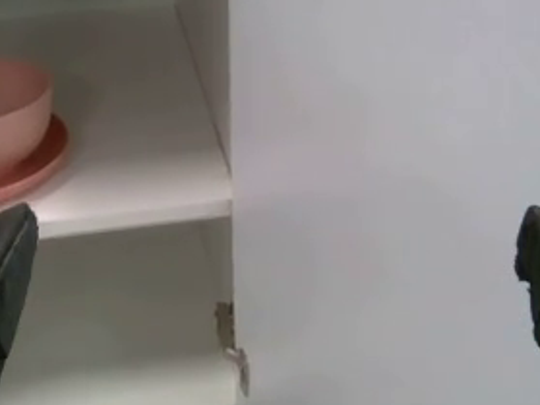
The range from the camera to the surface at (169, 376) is 70cm.
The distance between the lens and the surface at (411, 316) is 28cm.
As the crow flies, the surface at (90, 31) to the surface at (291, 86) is 49cm.
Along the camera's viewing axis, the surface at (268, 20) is 36cm out.
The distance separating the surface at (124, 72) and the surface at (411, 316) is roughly 50cm.
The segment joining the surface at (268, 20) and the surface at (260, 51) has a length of 3cm.
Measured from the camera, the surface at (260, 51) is 39cm away.
